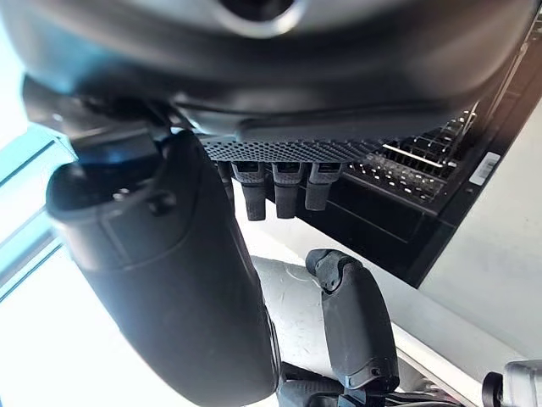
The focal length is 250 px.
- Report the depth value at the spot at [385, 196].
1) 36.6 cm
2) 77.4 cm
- 1
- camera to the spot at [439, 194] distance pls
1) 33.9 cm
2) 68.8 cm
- 1
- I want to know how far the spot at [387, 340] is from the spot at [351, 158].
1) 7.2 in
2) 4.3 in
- 2
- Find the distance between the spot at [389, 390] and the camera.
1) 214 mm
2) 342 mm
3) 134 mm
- 3
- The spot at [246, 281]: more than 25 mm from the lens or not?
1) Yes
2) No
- 1
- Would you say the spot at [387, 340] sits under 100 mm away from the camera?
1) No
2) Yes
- 1
